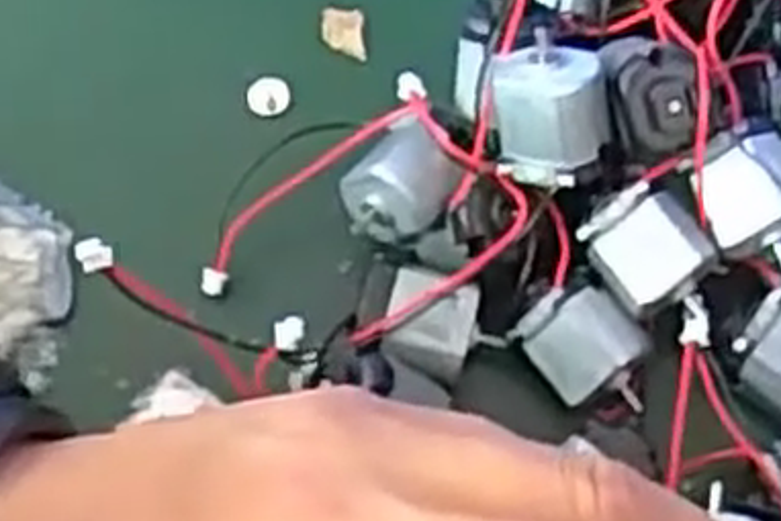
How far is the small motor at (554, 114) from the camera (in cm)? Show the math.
Edge pixels: (544, 41), (544, 187)
True size: about 2.6 cm
Size in the image = 187 - 41 = 146 px
Focal length: about 1510 px
Depth = focal length * true size / size in the image = 1510 * 2.6 / 146 = 26.9 cm
